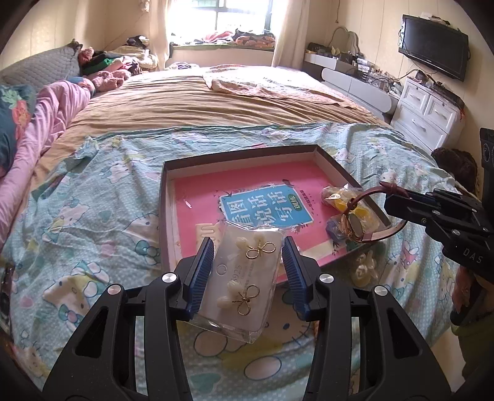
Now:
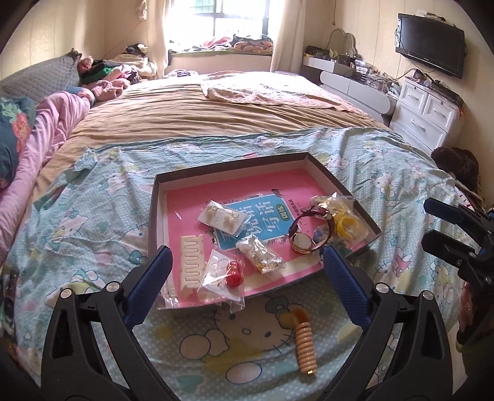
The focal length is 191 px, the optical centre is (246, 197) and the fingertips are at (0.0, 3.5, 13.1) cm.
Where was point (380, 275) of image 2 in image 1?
[389, 267]
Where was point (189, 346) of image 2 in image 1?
[204, 343]
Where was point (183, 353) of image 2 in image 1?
[197, 350]
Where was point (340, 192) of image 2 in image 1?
[350, 184]
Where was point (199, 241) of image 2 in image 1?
[216, 229]
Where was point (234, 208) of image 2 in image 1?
[246, 198]
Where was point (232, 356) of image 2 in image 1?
[250, 350]
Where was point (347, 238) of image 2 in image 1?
[361, 228]
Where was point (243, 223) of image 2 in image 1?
[256, 212]
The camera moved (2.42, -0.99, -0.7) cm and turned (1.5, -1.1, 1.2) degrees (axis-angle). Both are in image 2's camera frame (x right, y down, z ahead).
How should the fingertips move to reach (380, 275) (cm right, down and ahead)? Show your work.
In image 1: (389, 267)
Lens distortion: too large to triangulate
Depth by eye: about 20.8 cm
Right of the camera: about 19.3 cm
Down from the camera: about 11.4 cm
Offset = (right, down, depth) - fingertips = (19.3, 11.4, 20.8) - (0.0, 3.5, 13.1) = (19.3, 7.9, 7.7) cm
Between the fingers? no
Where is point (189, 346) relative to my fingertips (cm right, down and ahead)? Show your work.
In image 1: (204, 343)
Lens distortion: too large to triangulate
Depth by eye: about 14.7 cm
Right of the camera: about -6.1 cm
Down from the camera: about 15.7 cm
Offset = (right, down, depth) - fingertips = (-6.1, 15.7, 14.7) - (0.0, 3.5, 13.1) = (-6.1, 12.2, 1.6) cm
Between the fingers? no
